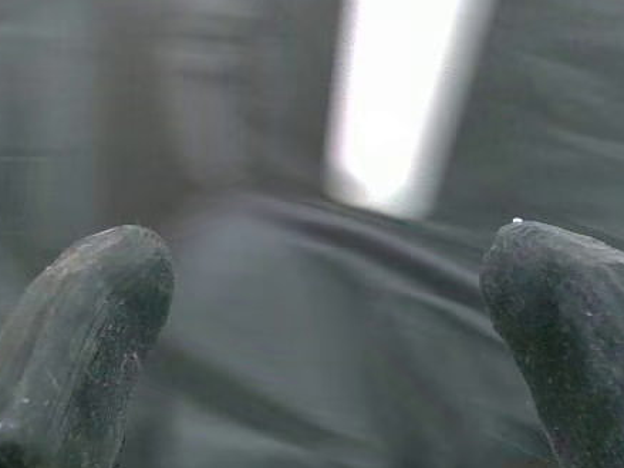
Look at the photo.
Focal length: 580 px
Taking the surface at (67,433) as the closer one, how much farther is the surface at (141,303)? I need it in mm.
Answer: 23 millimetres.
Which is more close to camera, the surface at (134,241) or the surface at (76,454)?
Answer: The surface at (76,454).
how far away is the surface at (528,381) from the camera in this shot
I need it in mm.
Answer: 92 millimetres.
Estimate the real-world distance between the surface at (80,316) and the surface at (134,241). I need it in mm.
Answer: 22 millimetres.
Give me the depth of the surface at (93,373). I need it in mm.
Answer: 66 millimetres.
Please report the distance between the lens and the surface at (80,316). I need it in mm.
Answer: 69 millimetres.
